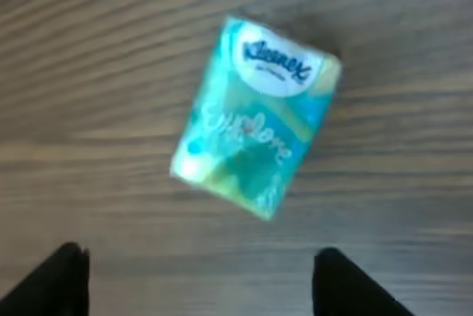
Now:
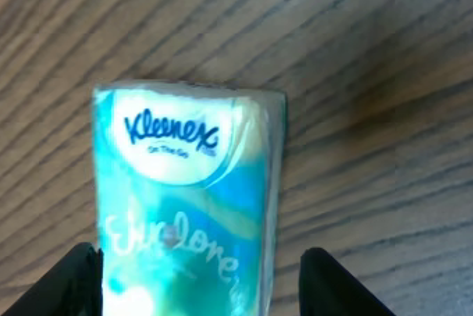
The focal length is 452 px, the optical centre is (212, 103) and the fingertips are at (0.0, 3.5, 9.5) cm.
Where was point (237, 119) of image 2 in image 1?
[324, 67]
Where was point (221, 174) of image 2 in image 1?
[301, 97]
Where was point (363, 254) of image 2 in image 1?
[350, 177]
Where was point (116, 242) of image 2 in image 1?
[207, 120]
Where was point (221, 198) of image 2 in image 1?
[295, 112]
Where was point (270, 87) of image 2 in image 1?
[338, 55]
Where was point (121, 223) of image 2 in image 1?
[216, 108]
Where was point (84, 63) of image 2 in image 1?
out of view
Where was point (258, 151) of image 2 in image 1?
[329, 91]
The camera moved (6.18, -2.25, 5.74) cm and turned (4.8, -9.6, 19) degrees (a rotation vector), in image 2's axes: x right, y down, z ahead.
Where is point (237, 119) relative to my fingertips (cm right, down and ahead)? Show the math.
Same point in image 1: (324, 67)
Lens distortion: small
Without the rotation = (324, 67) rotated by (-4.8, 9.6, -19) degrees = (393, 54)
Parallax in x = 393 - 237 = 156 px
Pixels from centre = 393 - 212 = 181 px
Depth = (focal length * move right - pixels from centre * move ahead) / parallax = (452 * 6.18 - 181 * 5.74) / 156 = (2793.36 - 1038.94) / 156 = 1754.42 / 156 = 11.2 cm
Right of the camera = (x - centre x) * depth / focal length = (237 - 212) * 11.2 / 452 = 0.6 cm
Down from the camera = (y - centre y) * depth / focal length = (119 - 103) * 11.2 / 452 = 0.4 cm
Offset = (right, down, depth) - fingertips = (0.6, 0.4, 11.2) - (0.0, 3.5, 9.5) = (0.6, -3.1, 1.7) cm
Would closing now pinch that exact spot? no
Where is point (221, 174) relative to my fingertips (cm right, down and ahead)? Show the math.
Same point in image 1: (301, 97)
Lens distortion: small
Without the rotation = (301, 97) rotated by (-4.8, 9.6, -19) degrees = (381, 92)
Parallax in x = 381 - 221 = 160 px
Pixels from centre = 381 - 212 = 169 px
Depth = (focal length * move right - pixels from centre * move ahead) / parallax = (452 * 6.18 - 169 * 5.74) / 160 = (2793.36 - 970.06) / 160 = 1823.3 / 160 = 11.4 cm
Right of the camera = (x - centre x) * depth / focal length = (221 - 212) * 11.4 / 452 = 0.2 cm
Down from the camera = (y - centre y) * depth / focal length = (174 - 103) * 11.4 / 452 = 1.8 cm
Offset = (right, down, depth) - fingertips = (0.2, 1.8, 11.4) - (0.0, 3.5, 9.5) = (0.2, -1.7, 1.9) cm
Would closing now pinch that exact spot? no
